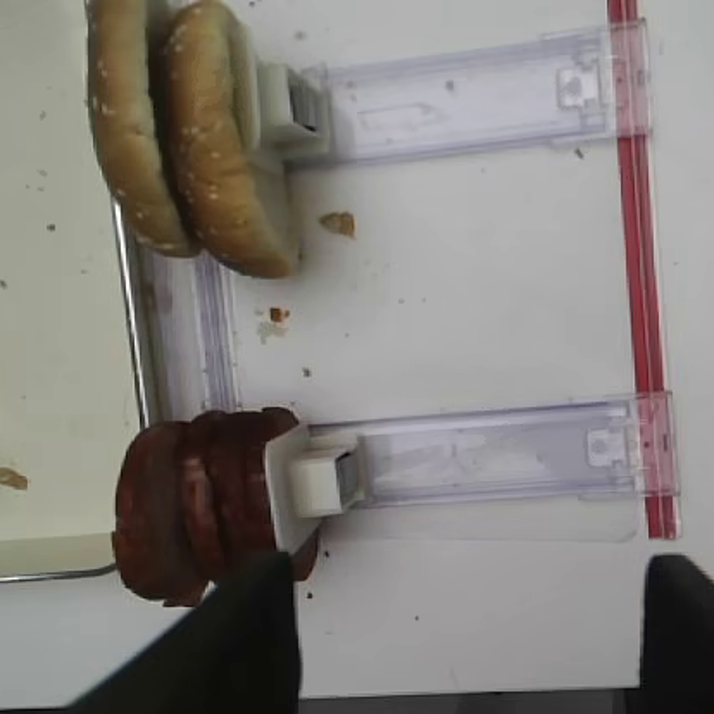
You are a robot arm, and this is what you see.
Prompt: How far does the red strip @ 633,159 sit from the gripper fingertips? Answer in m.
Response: Looks like 0.224 m.

